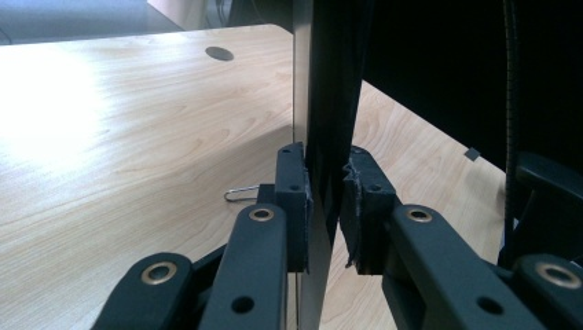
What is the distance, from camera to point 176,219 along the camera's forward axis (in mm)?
266

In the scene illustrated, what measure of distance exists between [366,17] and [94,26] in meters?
1.935

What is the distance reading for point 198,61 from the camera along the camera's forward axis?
0.474 metres

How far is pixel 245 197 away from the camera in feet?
1.015

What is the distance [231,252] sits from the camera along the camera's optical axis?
6.2 cm

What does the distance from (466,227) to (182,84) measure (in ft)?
1.416

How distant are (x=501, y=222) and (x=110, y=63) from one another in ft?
1.929

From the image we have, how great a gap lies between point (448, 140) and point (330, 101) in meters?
0.557

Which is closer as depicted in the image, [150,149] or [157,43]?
[150,149]

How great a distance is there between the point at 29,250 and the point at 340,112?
25.0cm

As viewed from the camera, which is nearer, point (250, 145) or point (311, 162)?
point (311, 162)

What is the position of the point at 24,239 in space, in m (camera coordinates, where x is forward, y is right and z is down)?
(0.215, -0.194, 0.054)

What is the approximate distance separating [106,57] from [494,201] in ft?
1.992

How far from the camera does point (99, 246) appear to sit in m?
0.229

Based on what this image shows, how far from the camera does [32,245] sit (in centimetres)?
21.4

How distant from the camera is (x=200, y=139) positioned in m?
0.348

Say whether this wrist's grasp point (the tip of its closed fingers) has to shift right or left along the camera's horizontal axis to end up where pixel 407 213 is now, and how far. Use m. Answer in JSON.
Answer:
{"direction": "right", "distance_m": 0.019}

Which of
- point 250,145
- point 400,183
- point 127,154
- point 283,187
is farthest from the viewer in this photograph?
point 400,183

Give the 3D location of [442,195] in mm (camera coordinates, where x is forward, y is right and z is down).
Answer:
(425, 215, 44)

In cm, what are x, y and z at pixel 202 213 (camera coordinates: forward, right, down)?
(27.9, -8.3, 4.6)

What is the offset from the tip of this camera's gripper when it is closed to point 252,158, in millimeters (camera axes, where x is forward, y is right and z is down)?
(243, -56, -9)

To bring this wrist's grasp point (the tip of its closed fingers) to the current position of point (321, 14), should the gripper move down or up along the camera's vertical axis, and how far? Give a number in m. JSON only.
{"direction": "up", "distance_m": 0.038}

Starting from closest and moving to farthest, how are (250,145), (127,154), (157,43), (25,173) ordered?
(25,173)
(127,154)
(250,145)
(157,43)

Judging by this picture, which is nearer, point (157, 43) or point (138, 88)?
point (138, 88)

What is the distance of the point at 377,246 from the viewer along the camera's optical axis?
0.277 feet

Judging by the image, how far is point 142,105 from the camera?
358mm

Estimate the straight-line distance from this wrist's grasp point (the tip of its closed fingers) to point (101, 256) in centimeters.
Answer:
20.2
